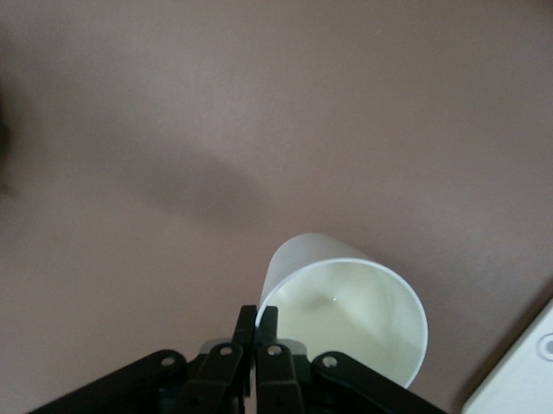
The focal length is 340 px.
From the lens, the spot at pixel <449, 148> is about 13 inches away.
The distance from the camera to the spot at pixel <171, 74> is 14 inches.
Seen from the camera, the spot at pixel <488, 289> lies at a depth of 14 inches.
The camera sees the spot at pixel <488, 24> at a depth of 13 inches.
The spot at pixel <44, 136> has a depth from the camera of 14 inches.
